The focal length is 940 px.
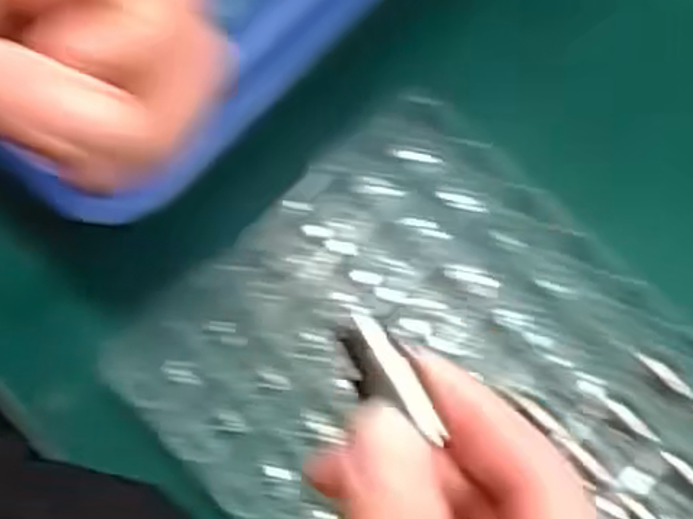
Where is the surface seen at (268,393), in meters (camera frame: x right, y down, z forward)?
(-0.044, 0.079, 0.578)

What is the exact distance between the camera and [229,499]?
0.533 metres

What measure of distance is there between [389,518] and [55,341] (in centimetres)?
43.6

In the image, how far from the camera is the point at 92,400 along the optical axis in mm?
567

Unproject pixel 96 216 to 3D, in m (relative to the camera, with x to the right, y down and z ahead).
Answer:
(-0.134, -0.025, 0.535)

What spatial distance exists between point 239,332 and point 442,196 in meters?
0.151

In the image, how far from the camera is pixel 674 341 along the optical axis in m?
0.539

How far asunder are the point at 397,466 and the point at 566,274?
0.386 metres

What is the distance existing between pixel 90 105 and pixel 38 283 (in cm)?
46.1

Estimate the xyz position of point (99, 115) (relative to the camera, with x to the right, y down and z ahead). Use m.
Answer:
(-0.052, -0.031, 0.208)

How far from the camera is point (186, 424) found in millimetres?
566

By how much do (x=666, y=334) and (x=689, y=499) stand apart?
9.4cm

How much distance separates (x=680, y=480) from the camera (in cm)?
51.9

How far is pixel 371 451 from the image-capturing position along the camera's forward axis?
21.0 centimetres

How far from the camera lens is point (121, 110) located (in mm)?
209

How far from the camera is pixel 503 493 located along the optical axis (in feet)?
0.732

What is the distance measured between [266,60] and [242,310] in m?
0.151

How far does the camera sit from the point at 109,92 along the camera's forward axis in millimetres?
209
